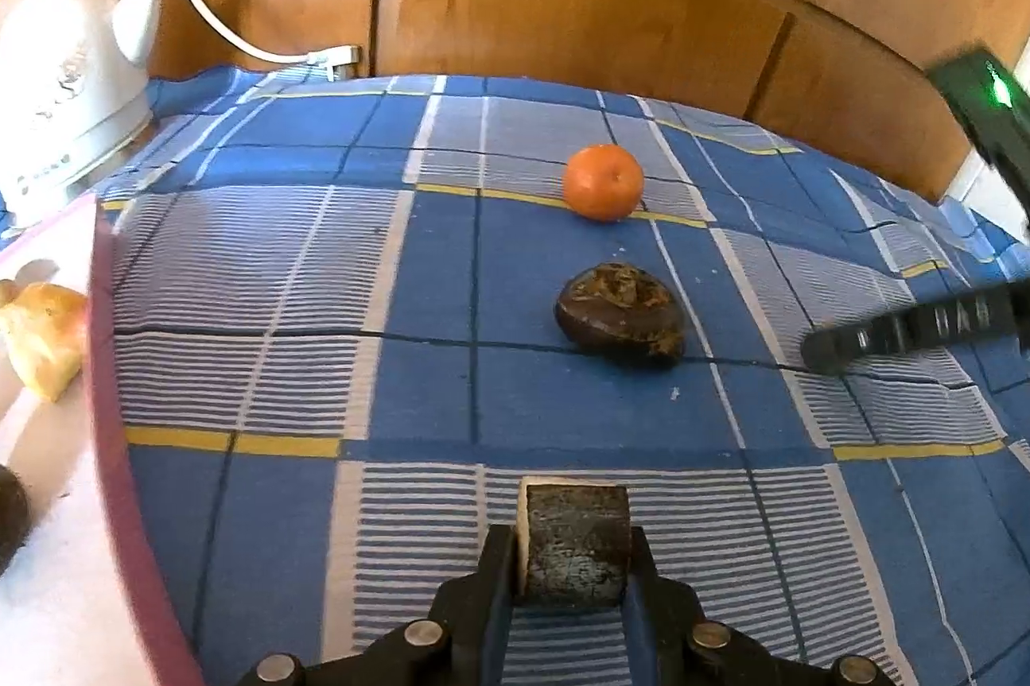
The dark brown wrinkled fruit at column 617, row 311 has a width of 0.047 metres.
